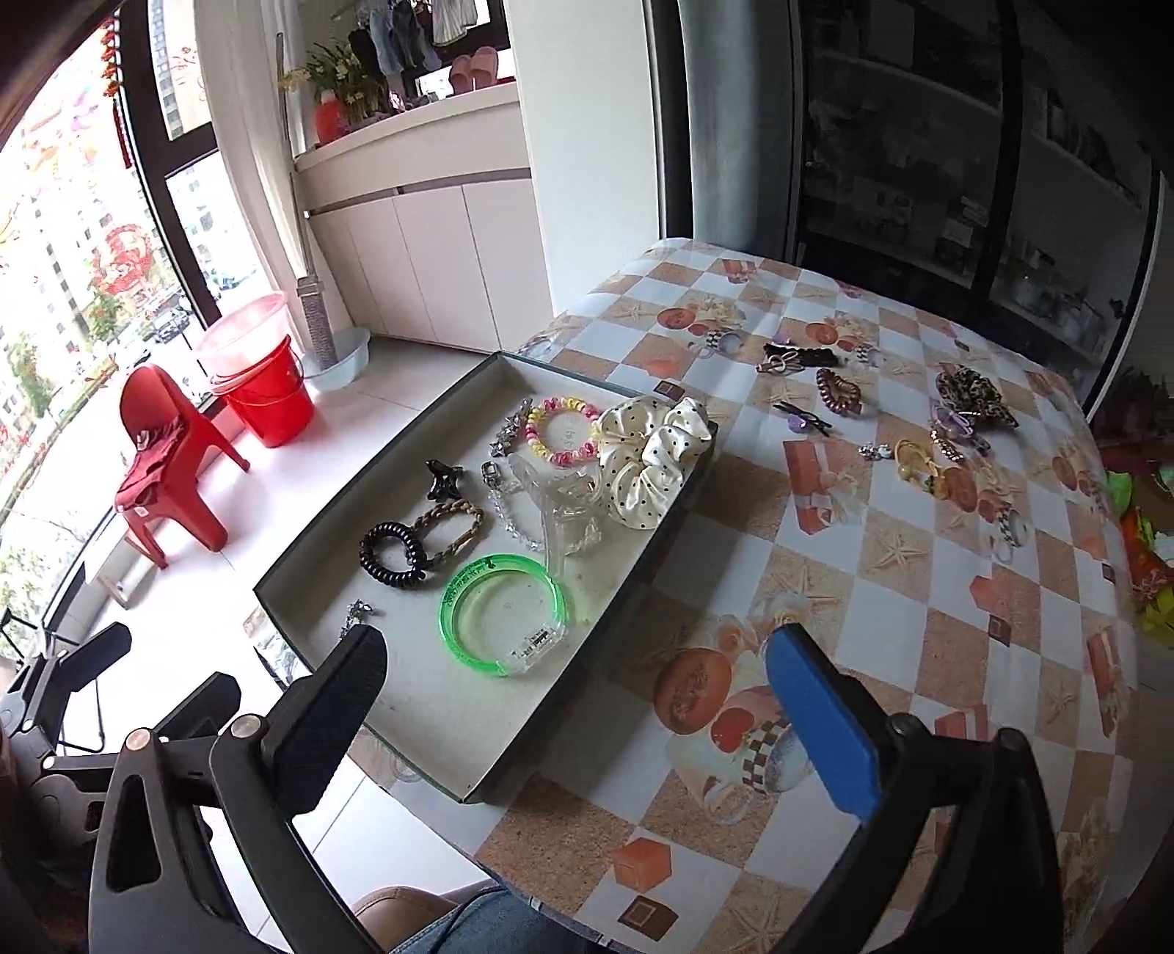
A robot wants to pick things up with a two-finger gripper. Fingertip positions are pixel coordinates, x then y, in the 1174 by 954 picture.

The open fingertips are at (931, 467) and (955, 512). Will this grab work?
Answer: No

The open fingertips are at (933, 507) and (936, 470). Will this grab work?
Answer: No

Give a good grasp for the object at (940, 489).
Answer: [[914, 481], [955, 494]]

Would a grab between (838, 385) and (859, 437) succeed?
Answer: No

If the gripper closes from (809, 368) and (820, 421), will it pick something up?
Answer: No

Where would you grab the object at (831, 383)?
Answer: [[802, 379], [868, 415]]

